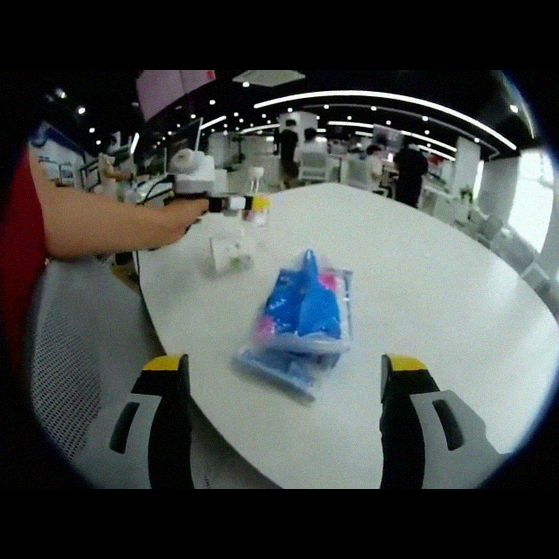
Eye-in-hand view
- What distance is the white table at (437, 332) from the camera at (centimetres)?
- I'd say 22.4 cm.
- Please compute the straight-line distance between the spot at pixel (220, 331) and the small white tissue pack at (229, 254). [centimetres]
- roughly 13.4 cm
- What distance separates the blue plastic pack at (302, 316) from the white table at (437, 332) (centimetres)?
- 25.1 cm
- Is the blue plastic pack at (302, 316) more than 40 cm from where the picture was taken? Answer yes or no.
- no
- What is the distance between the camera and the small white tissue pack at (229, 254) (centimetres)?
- The small white tissue pack at (229, 254) sits about 31.3 cm away.
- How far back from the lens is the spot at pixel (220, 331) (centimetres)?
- It's about 24.7 cm away.
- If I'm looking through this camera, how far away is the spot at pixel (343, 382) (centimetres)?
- Looks like 18.6 cm.
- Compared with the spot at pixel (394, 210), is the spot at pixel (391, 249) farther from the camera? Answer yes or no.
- no
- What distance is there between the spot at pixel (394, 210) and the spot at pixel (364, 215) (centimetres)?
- Close to 25.9 cm.
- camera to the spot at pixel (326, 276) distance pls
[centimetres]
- I'd say 26.9 cm.
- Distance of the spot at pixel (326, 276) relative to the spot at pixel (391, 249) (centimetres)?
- They're about 28.4 cm apart.
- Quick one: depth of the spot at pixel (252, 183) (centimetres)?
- The camera is 33.7 cm from the spot at pixel (252, 183).
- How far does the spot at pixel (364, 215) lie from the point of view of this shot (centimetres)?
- Around 62.1 cm.
